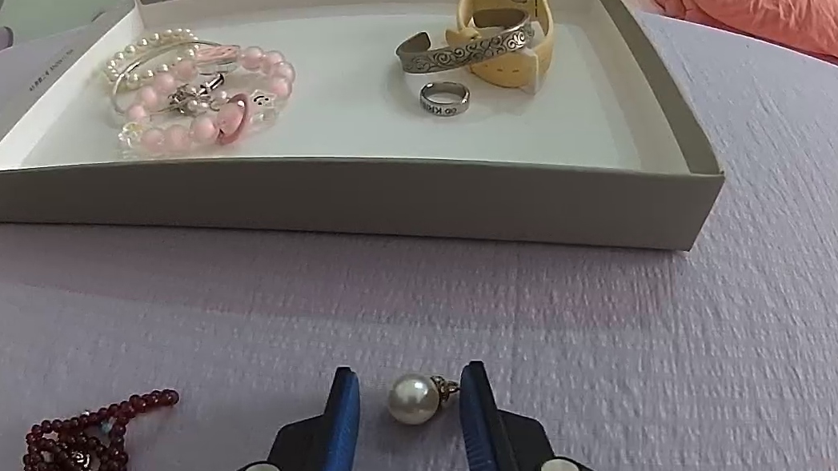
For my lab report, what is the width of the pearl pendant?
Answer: Close to 0.014 m.
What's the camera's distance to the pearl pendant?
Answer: That's 0.119 m.
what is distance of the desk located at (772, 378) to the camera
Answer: The desk sits about 0.122 m away.
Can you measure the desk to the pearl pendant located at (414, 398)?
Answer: 0.114 m or so.
